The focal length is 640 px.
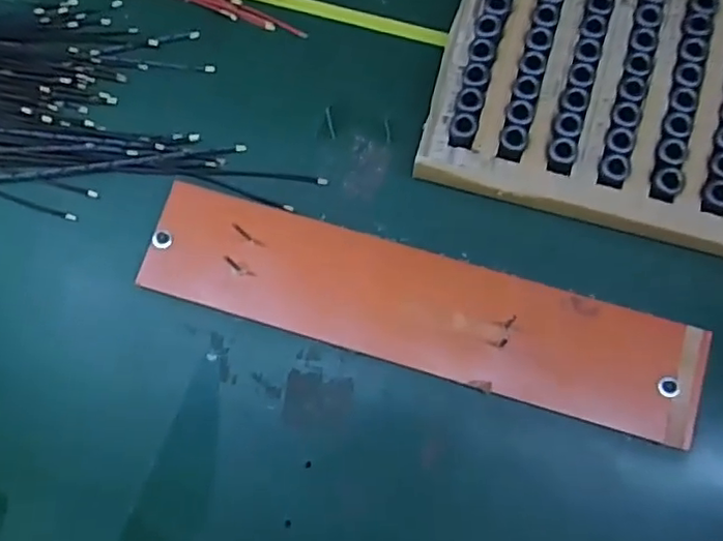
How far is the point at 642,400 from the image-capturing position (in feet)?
1.228

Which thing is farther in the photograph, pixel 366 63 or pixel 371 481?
pixel 366 63

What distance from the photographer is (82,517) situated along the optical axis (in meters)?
0.387

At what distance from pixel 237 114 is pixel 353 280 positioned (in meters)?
0.141

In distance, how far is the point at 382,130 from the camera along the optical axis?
0.427m

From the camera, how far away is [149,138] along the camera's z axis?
1.423 ft

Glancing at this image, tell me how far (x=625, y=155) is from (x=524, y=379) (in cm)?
14.8

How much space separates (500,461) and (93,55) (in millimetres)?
385

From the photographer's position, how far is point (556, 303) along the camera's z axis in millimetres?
387

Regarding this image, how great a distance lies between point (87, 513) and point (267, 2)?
353mm

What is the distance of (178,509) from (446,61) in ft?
1.066

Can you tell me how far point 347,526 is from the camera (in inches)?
14.82

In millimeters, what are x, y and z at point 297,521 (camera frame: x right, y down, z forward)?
(-37, 148, 377)

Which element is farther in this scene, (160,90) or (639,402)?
(160,90)

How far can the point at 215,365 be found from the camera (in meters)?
0.400

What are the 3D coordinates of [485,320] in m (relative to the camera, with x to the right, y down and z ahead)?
(0.076, 0.030, 0.388)

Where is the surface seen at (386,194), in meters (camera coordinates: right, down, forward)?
(0.017, -0.050, 0.417)

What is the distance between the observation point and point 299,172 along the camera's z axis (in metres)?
0.424

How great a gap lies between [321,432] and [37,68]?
0.314m

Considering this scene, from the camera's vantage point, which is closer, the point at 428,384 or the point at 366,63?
the point at 428,384

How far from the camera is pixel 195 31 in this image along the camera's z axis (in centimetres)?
45.3
